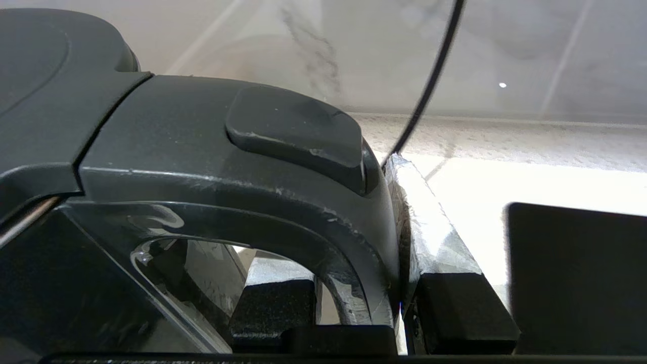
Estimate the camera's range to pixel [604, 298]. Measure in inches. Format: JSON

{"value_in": 10.7}

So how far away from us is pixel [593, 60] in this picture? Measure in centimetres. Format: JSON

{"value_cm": 28.5}

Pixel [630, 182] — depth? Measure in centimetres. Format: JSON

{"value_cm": 32.9}

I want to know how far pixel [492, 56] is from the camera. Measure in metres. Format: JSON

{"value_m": 0.323}

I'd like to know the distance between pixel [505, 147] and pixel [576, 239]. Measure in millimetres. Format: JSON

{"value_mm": 114}

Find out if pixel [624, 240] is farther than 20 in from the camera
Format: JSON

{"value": false}

